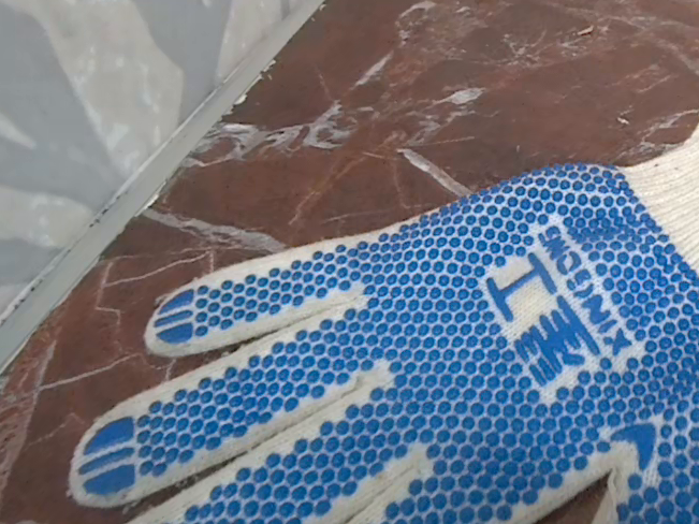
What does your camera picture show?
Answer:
It shows a white knitted glove with blue dots resting on a reddish-brown, marble-patterned surface.
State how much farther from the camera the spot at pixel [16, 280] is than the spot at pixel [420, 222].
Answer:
118mm
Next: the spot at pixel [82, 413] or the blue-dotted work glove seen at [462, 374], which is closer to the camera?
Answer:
the blue-dotted work glove seen at [462, 374]
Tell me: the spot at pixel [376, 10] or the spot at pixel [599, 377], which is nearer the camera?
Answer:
the spot at pixel [599, 377]
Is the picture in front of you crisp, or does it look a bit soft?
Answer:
A bit soft
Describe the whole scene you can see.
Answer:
A white knitted work glove covered in blue dots lies on a reddish-brown surface with pale, marble-like veins. Blue lettering is printed on the glove, and its fingers point toward the lower left. In the upper left, a pale strip borders a grey and off-white patterned area.
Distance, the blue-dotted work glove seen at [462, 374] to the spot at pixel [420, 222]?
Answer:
54mm
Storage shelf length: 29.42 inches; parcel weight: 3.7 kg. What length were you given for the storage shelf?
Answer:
29.42 inches
